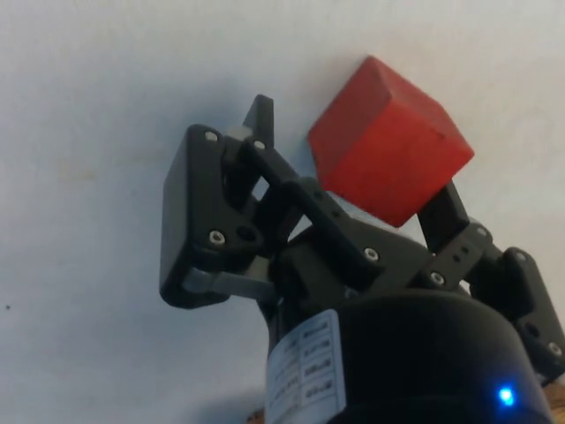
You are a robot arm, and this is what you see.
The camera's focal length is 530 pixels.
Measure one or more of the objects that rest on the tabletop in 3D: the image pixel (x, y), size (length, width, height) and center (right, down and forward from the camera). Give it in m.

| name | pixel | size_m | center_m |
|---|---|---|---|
| red cube | [382, 145] | [0.049, 0.046, 0.054] | [0.047, -0.035, 0.249] |

